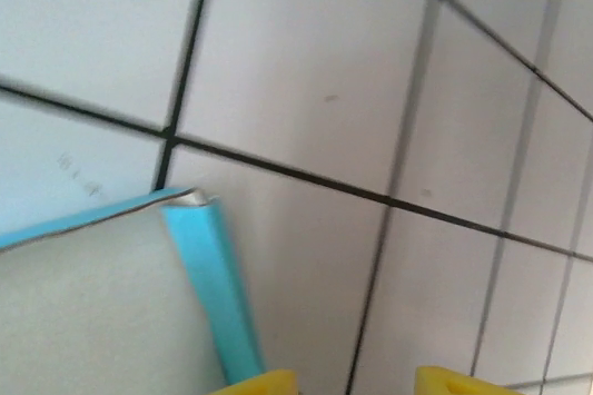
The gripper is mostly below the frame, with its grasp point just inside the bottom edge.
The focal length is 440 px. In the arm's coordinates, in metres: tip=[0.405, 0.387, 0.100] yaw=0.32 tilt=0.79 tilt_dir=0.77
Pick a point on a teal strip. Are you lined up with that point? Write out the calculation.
Teal strip: pixel (221, 280)
Spot straight below the gripper: (211, 313)
Offset right in the picture ≈ 0.002 m
Offset up in the picture ≈ 0.012 m
Picture right, in the arm's axes = (cos(yaw), sin(yaw)) = (cos(0.32), sin(0.32)) = (0.949, 0.315)
Picture up, in the arm's axes = (-sin(yaw), cos(yaw)) = (-0.315, 0.949)
Move = offset right × picture right + offset up × picture up = 0.002 × (0.949, 0.315) + 0.012 × (-0.315, 0.949) = (-0.002, 0.012) m
New position = tip + move = (0.405, 0.387) + (-0.002, 0.012) = (0.403, 0.399) m
Length of the move = √((-0.002)² + 0.012²) = 0.012 m
Lined up (within 0.02 m)? 0.012 < 0.02, so yes
